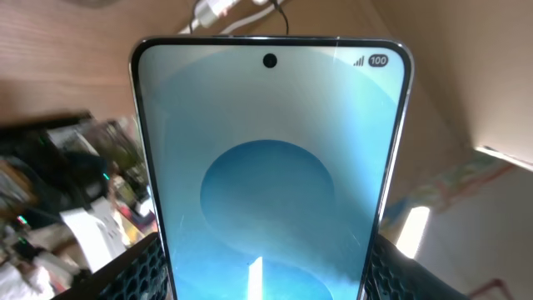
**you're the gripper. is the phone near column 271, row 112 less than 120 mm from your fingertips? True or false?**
True

